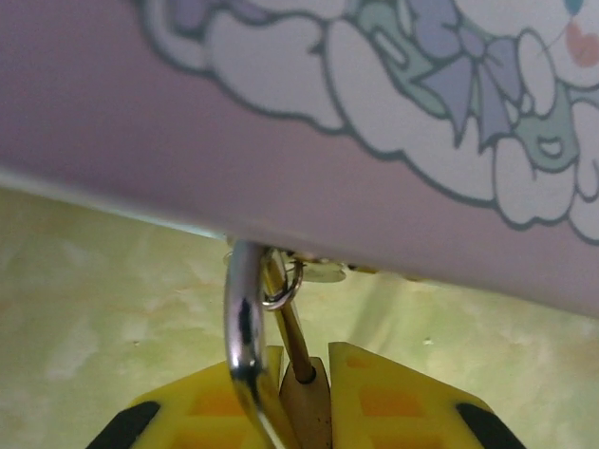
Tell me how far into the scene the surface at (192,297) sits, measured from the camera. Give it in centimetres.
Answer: 10.3 centimetres.
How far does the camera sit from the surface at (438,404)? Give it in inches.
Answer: 2.5 inches.
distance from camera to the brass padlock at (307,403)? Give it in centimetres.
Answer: 7.3 centimetres.
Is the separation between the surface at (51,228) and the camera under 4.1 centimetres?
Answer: No.
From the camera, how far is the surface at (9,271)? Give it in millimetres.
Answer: 85 millimetres.
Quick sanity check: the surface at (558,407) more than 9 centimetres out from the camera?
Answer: Yes.
